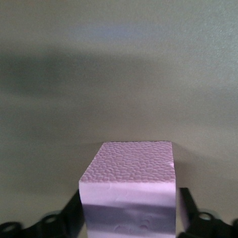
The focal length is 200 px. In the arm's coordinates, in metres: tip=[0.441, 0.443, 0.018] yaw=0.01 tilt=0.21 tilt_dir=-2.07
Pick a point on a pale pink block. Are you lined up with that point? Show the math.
Pale pink block: at (130, 195)
Where the gripper would land: (133, 194)
Offset right in the image ≈ 0.005 m
Offset up in the image ≈ 0.029 m
Image right, in the arm's axes = (cos(yaw), sin(yaw)) = (cos(0.01), sin(0.01)) = (1.000, 0.010)
Image up, in the arm's axes = (-sin(yaw), cos(yaw)) = (-0.010, 1.000)
Move = offset right · image right + offset up · image up = 0.005 · (1.000, 0.010) + 0.029 · (-0.010, 1.000) = (0.005, 0.029) m
Goal = tip + move = (0.441, 0.443) + (0.005, 0.029) = (0.446, 0.472) m
Length of the move = √(0.005² + 0.029²) = 0.029 m
Lined up (within 0.02 m)? 0.029 ≥ 0.02, so no
